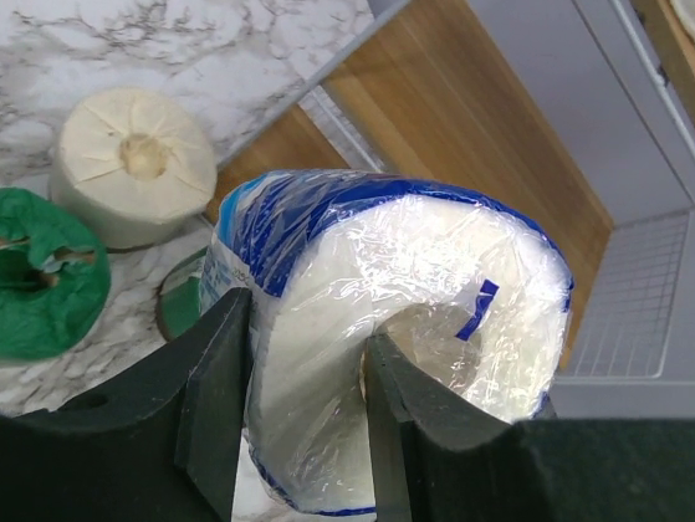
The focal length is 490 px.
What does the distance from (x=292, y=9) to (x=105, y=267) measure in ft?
1.503

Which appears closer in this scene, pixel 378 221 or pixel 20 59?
pixel 378 221

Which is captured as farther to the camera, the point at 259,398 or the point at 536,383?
the point at 536,383

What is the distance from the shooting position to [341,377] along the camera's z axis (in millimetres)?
128

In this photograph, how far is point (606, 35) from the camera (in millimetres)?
517

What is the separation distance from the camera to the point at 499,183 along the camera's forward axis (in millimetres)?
391

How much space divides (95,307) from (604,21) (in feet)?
1.803

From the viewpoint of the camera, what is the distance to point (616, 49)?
20.33 inches

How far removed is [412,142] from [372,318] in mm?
238

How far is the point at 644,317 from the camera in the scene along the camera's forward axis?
0.389 meters

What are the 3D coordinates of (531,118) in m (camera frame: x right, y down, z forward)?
(0.163, -0.126, 0.439)

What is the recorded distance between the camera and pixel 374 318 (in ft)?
0.423

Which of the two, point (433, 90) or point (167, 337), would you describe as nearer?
point (433, 90)

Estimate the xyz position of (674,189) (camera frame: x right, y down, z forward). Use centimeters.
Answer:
(35.1, -7.7, 53.1)

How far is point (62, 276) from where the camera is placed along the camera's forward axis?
306 millimetres

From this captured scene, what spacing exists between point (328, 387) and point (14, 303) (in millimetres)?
267

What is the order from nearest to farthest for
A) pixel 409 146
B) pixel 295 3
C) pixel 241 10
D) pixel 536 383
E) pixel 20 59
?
pixel 536 383 → pixel 409 146 → pixel 20 59 → pixel 241 10 → pixel 295 3

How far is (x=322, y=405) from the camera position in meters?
0.127

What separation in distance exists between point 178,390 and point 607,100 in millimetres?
602

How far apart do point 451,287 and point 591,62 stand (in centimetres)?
52.1

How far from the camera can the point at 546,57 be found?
57.3cm

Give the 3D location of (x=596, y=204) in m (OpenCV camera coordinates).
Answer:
(0.241, -0.055, 0.478)

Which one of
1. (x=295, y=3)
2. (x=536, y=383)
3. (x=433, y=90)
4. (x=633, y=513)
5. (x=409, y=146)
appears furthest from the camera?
(x=295, y=3)
